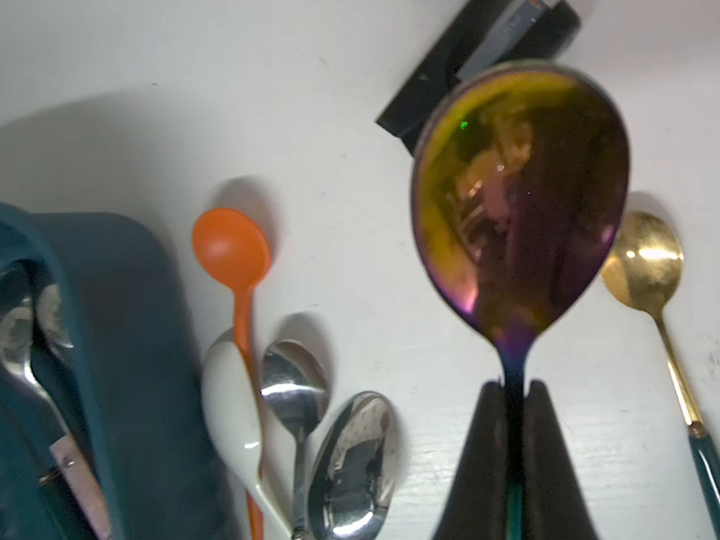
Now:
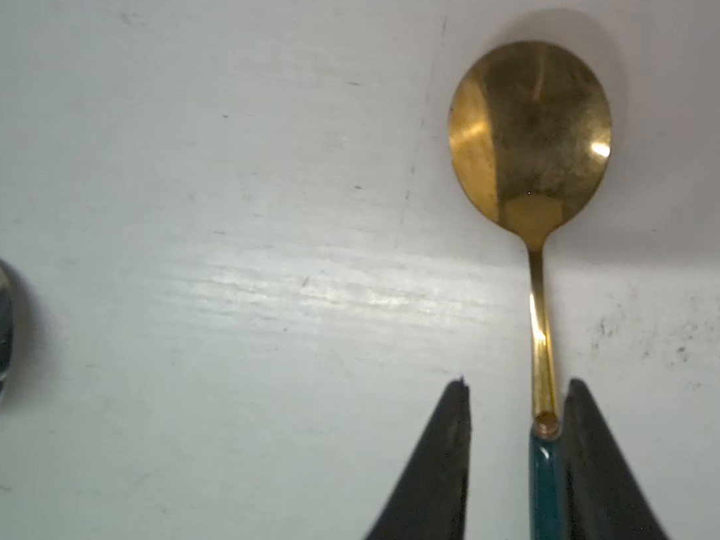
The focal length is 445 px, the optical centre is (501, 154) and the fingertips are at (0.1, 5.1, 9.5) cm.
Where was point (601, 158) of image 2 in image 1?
[679, 260]
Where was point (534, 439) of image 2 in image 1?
[692, 440]
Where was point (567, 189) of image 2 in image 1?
[665, 281]
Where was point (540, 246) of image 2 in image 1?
[660, 316]
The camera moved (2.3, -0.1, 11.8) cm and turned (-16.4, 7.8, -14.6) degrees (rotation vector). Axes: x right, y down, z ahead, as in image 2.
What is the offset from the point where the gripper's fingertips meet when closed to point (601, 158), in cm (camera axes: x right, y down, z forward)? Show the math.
In image 1: (679, 260)
Lens distortion: small
With the camera's turn undone = (679, 260) rotated by (16.4, -7.8, 14.6) degrees = (593, 161)
Shift in x = 593 - 601 = -8 px, too small to triangulate
Estimated depth ≈ 10.7 cm
Right of the camera = (x - centre x) · depth / focal length = (601 - 501) · 10.7 / 445 = 2.4 cm
Down from the camera = (y - centre y) · depth / focal length = (158 - 154) · 10.7 / 445 = 0.1 cm
From the fingertips = (right, down, depth) - fingertips = (2.4, 0.1, 10.7) - (0.1, 5.1, 9.5) = (2.3, -5.0, 1.2) cm
Between the fingers? no
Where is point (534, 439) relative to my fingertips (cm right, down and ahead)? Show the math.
In image 1: (692, 440)
Lens distortion: small
With the camera's turn undone = (692, 440) rotated by (16.4, -7.8, 14.6) degrees = (555, 303)
Shift in y = 303 - 439 = -136 px
Pixels from centre = 303 - 154 = 149 px
Depth = (focal length · move down - pixels from centre · move ahead) / shift = (445 · (-0.1) - 149 · 11.8) / (-136) = (-44.5 - 1758.2) / (-136) = -1802.7 / (-136) = 13.3 cm
Right of the camera ≈ 1.0 cm
Down from the camera ≈ 8.0 cm
From the fingertips = (right, down, depth) - fingertips = (1.0, 8.0, 13.3) - (0.1, 5.1, 9.5) = (0.9, 2.9, 3.8) cm
Between the fingers? no
